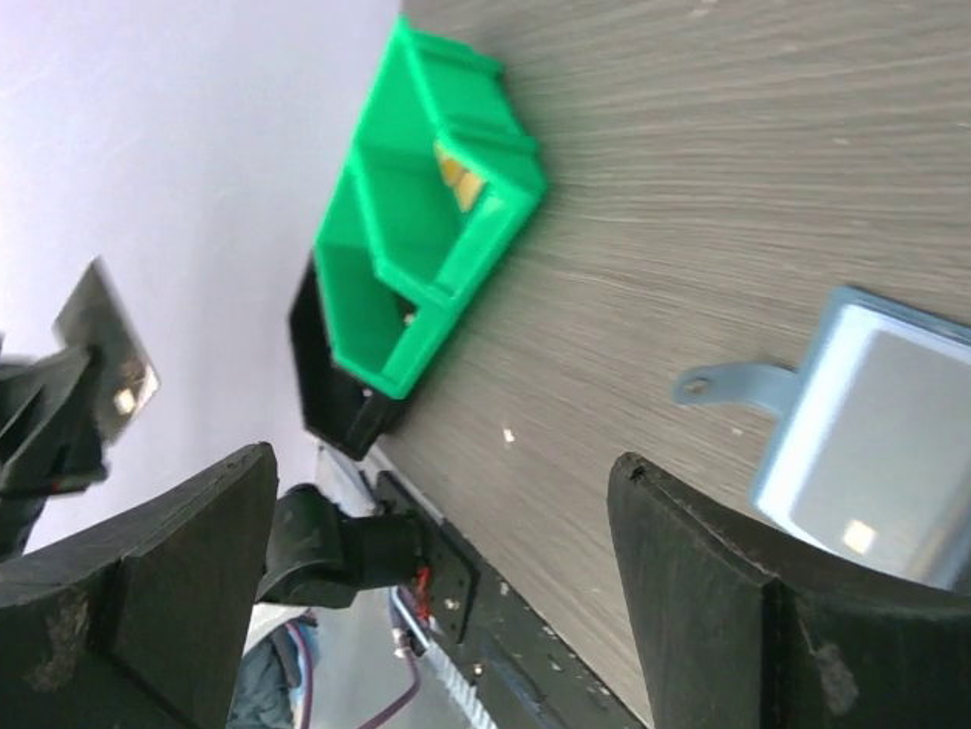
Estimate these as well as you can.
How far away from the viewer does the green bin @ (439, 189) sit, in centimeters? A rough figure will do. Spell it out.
fifty-five centimetres
